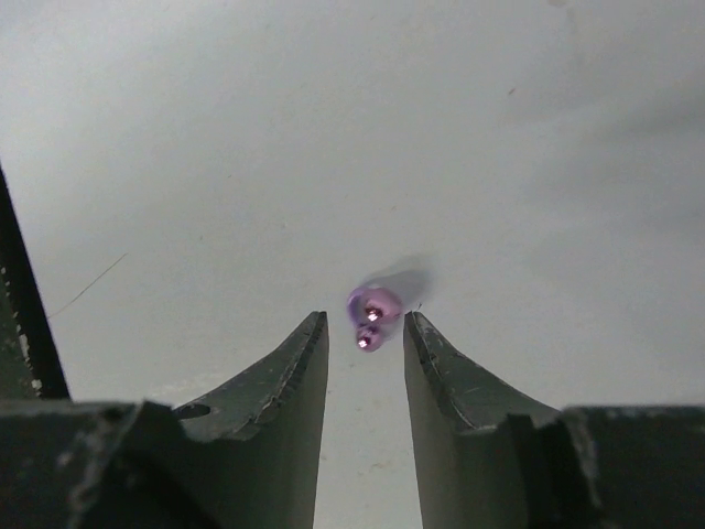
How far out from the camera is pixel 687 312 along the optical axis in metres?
0.174

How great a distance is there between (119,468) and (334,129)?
194 mm

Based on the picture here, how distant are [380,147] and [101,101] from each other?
155 mm

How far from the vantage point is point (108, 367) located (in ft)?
0.911

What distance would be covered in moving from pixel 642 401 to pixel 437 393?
147 mm

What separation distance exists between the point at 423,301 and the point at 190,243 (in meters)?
0.124

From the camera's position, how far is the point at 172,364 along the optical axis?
0.261 m

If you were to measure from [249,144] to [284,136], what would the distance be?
0.063ft

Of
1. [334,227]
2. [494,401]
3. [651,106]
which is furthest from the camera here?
[334,227]

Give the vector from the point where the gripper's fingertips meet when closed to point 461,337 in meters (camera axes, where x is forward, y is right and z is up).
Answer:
(0.056, 0.043, -0.014)

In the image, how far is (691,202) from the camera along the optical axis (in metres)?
0.169

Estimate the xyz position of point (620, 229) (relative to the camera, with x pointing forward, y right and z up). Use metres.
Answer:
(0.178, 0.103, 0.013)

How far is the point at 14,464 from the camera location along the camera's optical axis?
0.033m

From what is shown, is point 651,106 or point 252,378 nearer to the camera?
point 252,378

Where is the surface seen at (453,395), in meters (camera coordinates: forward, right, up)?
(0.081, 0.017, -0.023)

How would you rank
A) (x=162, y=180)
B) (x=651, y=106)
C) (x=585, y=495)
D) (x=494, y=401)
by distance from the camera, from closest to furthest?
(x=585, y=495) → (x=494, y=401) → (x=651, y=106) → (x=162, y=180)

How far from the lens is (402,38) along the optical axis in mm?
196

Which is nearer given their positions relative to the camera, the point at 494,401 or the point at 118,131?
the point at 494,401

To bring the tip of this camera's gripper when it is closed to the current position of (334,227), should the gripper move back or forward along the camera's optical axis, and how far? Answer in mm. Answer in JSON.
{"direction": "forward", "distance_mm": 68}

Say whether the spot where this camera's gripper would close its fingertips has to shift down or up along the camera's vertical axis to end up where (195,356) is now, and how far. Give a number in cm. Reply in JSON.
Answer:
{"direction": "down", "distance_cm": 3.1}

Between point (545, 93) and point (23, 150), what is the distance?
0.279 meters

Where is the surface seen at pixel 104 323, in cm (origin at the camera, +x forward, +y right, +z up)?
(27.4, -14.2, -3.4)

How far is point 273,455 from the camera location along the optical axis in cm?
6.1

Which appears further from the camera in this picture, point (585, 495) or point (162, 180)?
point (162, 180)

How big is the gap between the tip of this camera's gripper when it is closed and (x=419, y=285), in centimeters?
6.5

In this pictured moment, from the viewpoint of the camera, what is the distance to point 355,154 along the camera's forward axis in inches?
8.25

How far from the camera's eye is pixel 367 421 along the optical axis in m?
0.227
